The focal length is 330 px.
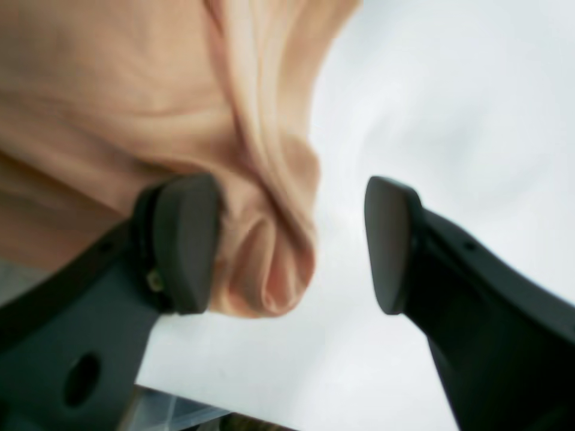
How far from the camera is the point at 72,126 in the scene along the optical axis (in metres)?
0.121

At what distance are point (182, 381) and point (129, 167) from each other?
0.353 feet

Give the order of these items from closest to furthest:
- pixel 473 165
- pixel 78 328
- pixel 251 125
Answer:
pixel 78 328 → pixel 251 125 → pixel 473 165

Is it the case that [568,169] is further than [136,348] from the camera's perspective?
Yes

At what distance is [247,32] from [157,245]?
0.283 feet

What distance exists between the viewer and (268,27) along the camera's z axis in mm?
120

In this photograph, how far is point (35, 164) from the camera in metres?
0.122

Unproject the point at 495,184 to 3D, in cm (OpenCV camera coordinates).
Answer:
(10.5, -1.6, 16.5)

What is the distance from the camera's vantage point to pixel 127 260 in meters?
0.076

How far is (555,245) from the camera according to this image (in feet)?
0.588

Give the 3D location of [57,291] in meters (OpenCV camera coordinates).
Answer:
(-0.044, 0.015, 0.062)

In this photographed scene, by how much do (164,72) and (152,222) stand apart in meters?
0.072

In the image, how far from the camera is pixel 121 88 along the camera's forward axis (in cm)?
12.1

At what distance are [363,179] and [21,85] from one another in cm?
13.9

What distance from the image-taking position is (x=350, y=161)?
151mm

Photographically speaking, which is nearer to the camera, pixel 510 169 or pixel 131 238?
pixel 131 238

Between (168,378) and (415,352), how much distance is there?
4.95 inches

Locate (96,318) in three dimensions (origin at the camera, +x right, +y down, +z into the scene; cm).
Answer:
(-3.8, 2.1, 6.6)

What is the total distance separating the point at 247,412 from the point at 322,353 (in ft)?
0.163

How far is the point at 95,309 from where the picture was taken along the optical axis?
65 millimetres

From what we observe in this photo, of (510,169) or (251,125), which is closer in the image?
(251,125)

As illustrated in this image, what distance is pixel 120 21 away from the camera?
0.386 feet

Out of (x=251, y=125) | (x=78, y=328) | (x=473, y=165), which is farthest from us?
(x=473, y=165)
